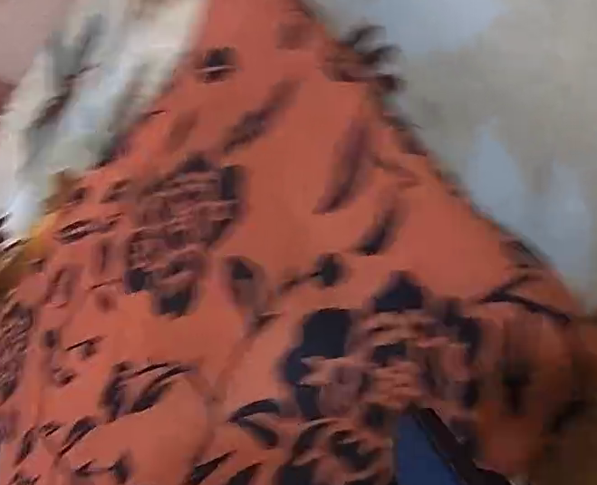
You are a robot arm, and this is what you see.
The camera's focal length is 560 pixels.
how far is it the surface at (265, 218) to the garment at (234, 271)
2.2 cm

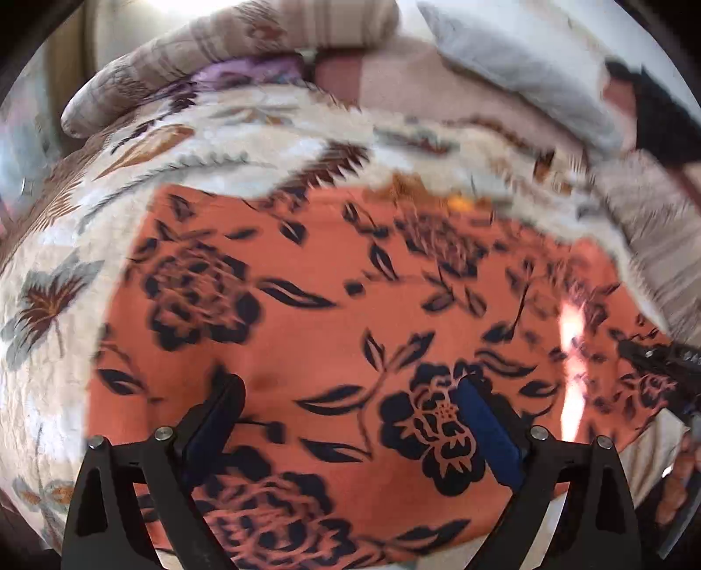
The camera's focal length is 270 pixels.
how far is it the surface at (141, 389) to the surface at (353, 68)
59.9 cm

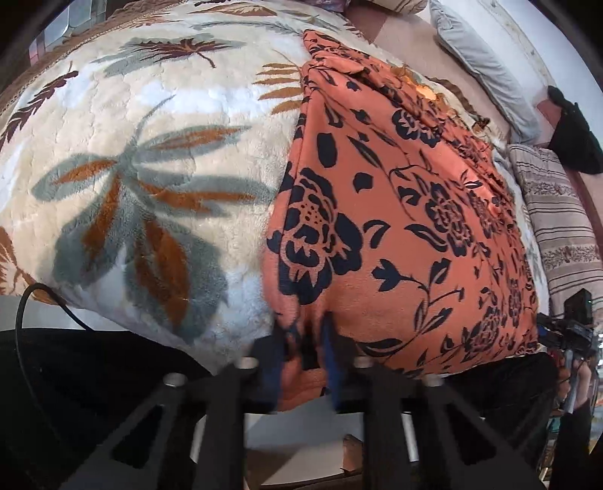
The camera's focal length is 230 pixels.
how far is it the cream leaf-patterned blanket at (132, 170) to the surface at (300, 340)
12.4 cm

